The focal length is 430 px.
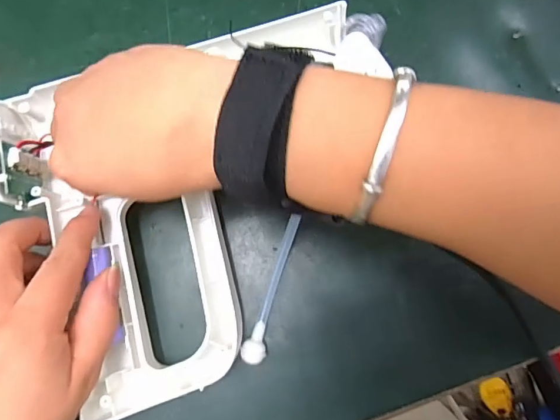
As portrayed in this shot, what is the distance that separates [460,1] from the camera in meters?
0.274

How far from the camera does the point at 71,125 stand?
0.184 meters

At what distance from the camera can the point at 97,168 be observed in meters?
0.182

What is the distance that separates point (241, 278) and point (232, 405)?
0.069m

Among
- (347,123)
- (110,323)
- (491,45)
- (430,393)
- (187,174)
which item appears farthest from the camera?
(491,45)

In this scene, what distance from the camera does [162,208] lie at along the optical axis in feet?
0.884

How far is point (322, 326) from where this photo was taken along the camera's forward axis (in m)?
0.254

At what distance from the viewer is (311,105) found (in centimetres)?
15.3

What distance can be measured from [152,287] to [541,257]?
20.3 cm

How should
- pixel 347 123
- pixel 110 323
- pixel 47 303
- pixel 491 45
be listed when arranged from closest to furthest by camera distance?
pixel 347 123 → pixel 47 303 → pixel 110 323 → pixel 491 45

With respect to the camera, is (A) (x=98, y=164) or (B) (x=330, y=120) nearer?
(B) (x=330, y=120)

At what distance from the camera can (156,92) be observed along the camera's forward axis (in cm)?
17.3

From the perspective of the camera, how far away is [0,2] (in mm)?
295

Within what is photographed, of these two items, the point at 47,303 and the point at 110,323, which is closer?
the point at 47,303

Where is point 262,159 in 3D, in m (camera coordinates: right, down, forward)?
(-0.006, -0.018, 0.153)

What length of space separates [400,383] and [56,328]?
17.9 cm

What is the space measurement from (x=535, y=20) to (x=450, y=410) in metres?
0.305

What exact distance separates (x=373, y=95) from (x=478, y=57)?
0.160 meters

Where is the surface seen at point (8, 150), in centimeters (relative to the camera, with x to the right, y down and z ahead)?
(-14.0, -3.1, 23.0)

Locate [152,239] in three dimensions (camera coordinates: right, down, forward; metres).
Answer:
(-0.076, 0.017, 0.266)

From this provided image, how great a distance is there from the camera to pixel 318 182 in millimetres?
159

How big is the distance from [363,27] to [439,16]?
0.221 feet

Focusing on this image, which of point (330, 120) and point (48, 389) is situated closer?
point (330, 120)
